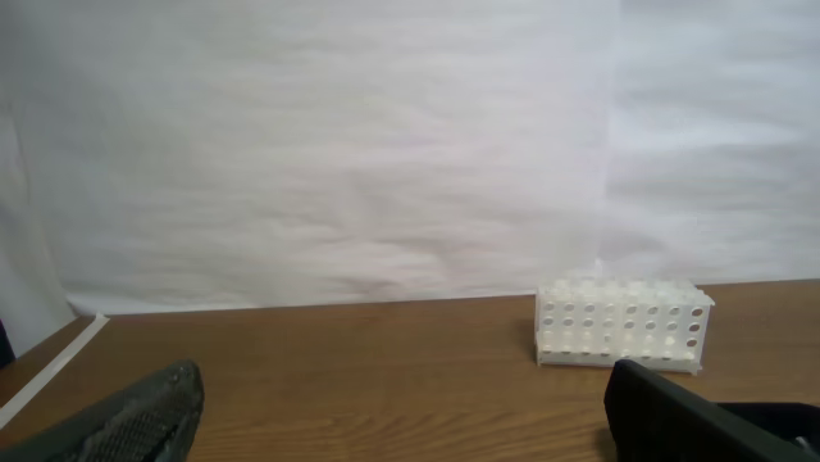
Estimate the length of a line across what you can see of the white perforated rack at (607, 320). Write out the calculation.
Real size: about 19.0 cm
Opposite edges: (536, 317), (705, 328)
Apparent size = sqrt((705 - 536)^2 + (328 - 317)^2) = 169 px
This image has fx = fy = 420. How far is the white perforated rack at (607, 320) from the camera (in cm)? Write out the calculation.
Distance from the camera = focal length * real size / apparent size = 420 * 19.0 / 169 = 47.2 cm
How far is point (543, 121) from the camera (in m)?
0.604
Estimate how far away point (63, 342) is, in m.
0.624
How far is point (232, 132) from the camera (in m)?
0.622
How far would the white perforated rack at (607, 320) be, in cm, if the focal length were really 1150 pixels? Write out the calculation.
Distance from the camera = focal length * real size / apparent size = 1150 * 19.0 / 169 = 129.3 cm
